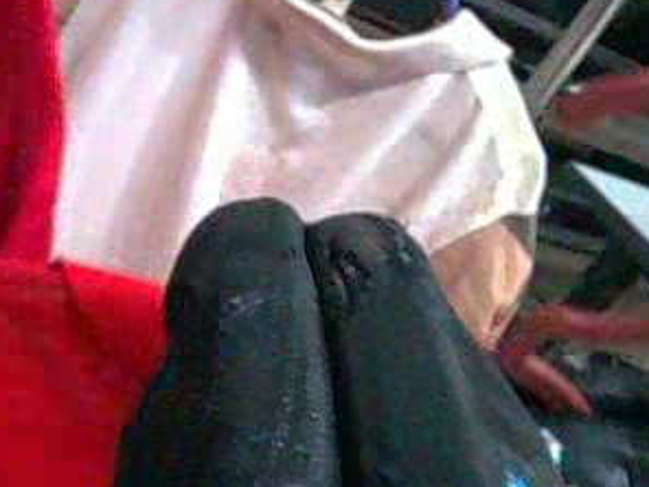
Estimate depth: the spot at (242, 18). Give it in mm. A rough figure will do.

491 mm

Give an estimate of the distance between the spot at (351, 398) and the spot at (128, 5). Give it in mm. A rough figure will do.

465 mm

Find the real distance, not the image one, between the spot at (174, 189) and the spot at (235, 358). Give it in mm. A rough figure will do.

466 mm

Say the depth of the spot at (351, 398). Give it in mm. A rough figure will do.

69 mm

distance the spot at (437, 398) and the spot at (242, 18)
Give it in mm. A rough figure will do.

450 mm

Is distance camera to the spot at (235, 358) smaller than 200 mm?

yes

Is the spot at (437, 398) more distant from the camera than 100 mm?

no

